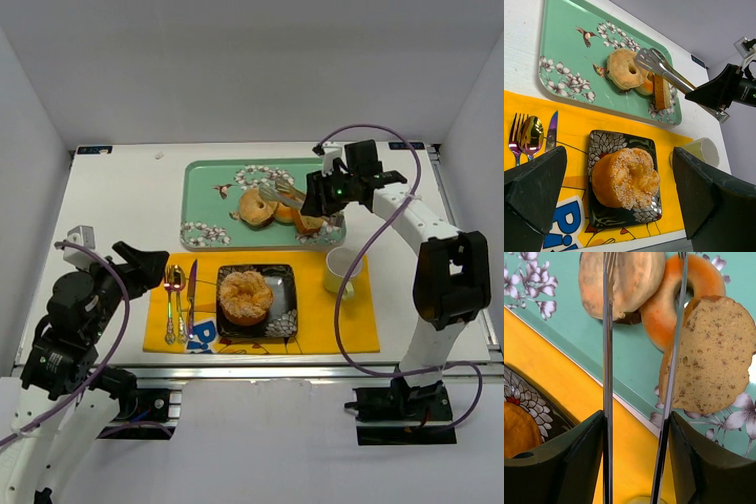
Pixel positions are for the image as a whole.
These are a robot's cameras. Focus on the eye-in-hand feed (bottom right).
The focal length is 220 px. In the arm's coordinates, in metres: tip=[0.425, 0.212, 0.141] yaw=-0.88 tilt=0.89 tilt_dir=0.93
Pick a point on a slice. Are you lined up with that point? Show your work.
Slice: pixel (715, 354)
Spot straight below the gripper: (669, 402)
Offset right in the picture ≈ 0.050 m
Offset up in the picture ≈ 0.048 m
Picture right, in the arm's axes = (cos(yaw), sin(yaw)) = (cos(-0.88), sin(-0.88)) = (0.637, -0.771)
Picture up, in the arm's axes = (-sin(yaw), cos(yaw)) = (0.771, 0.637)
Move = offset right * picture right + offset up * picture up = 0.050 * (0.637, -0.771) + 0.048 * (0.771, 0.637) = (0.069, -0.008) m
New position = tip + move = (0.425, 0.212) + (0.069, -0.008) = (0.494, 0.204) m
Length of the move = sqrt(0.069^2 + (-0.008)^2) = 0.069 m
Lined up (within 0.02 m)? 0.069 >= 0.02, so no
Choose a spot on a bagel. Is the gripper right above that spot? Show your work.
Bagel: pixel (635, 281)
Spot straight below the gripper: (669, 402)
Offset right in the picture ≈ -0.018 m
Offset up in the picture ≈ 0.113 m
Picture right, in the arm's axes = (cos(yaw), sin(yaw)) = (cos(-0.88), sin(-0.88)) = (0.637, -0.771)
Picture up, in the arm's axes = (-sin(yaw), cos(yaw)) = (0.771, 0.637)
Move = offset right * picture right + offset up * picture up = -0.018 * (0.637, -0.771) + 0.113 * (0.771, 0.637) = (0.076, 0.086) m
New position = tip + move = (0.425, 0.212) + (0.076, 0.086) = (0.501, 0.298) m
Length of the move = sqrt(0.076^2 + 0.086^2) = 0.115 m
Lined up (within 0.02 m)? 0.115 >= 0.02, so no
